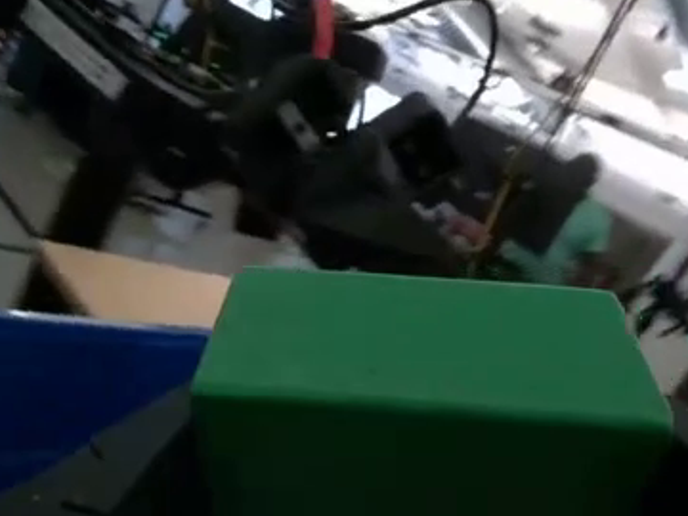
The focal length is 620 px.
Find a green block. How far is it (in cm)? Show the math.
Location: (430, 408)
Endpoints: (193, 392), (671, 429)
Apparent size = √((671 - 193)² + (429 - 392)²) = 479 px
Actual size ≈ 6.1 cm
Depth = focal length × actual size / apparent size = 620 × 6.1 / 479 = 7.9 cm
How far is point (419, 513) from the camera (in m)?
0.09
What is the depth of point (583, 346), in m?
0.09
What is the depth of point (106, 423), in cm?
60.4
